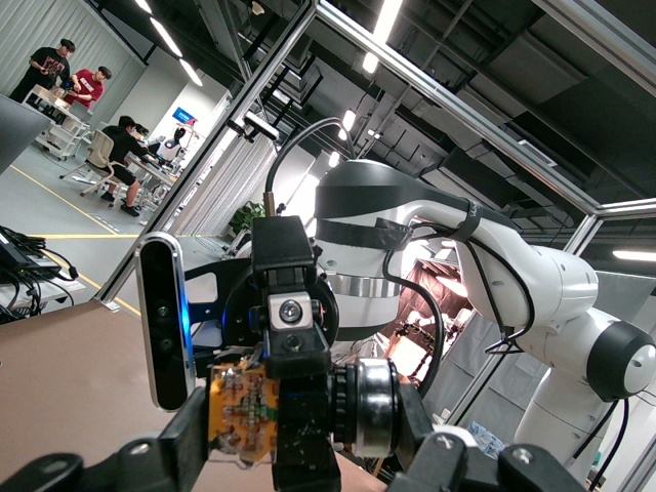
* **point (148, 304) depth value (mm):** 171
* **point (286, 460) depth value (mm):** 134
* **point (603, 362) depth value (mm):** 472
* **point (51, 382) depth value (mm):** 788
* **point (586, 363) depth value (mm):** 485
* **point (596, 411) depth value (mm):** 495
